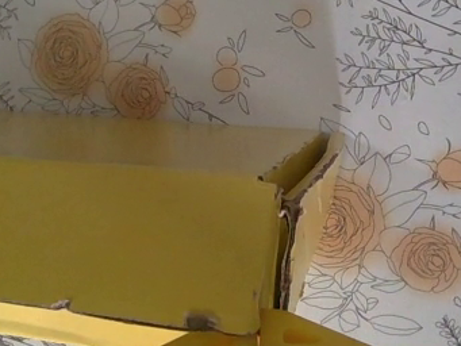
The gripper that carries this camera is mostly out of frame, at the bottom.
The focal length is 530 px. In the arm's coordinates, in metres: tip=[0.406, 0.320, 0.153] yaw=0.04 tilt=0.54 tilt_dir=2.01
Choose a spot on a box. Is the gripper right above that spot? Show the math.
Box: at (119, 235)
Where the gripper would land: (325, 236)
Error right in the image ≈ -0.022 m
Error up in the image ≈ 0.019 m
Image right, in the arm's axes = (cos(yaw), sin(yaw)) = (cos(0.04), sin(0.04)) = (0.999, 0.040)
Image up, in the arm's axes = (-sin(yaw), cos(yaw)) = (-0.040, 0.999)
Move = error right * image right + error up * image up = -0.022 * (0.999, 0.040) + 0.019 * (-0.040, 0.999) = (-0.023, 0.018) m
Target = tip + move = (0.406, 0.320) + (-0.023, 0.018) = (0.383, 0.338) m
Distance to move = sqrt((-0.023)^2 + 0.018^2) = 0.029 m
Lined up (within 0.02 m)? 0.029 >= 0.02, so no
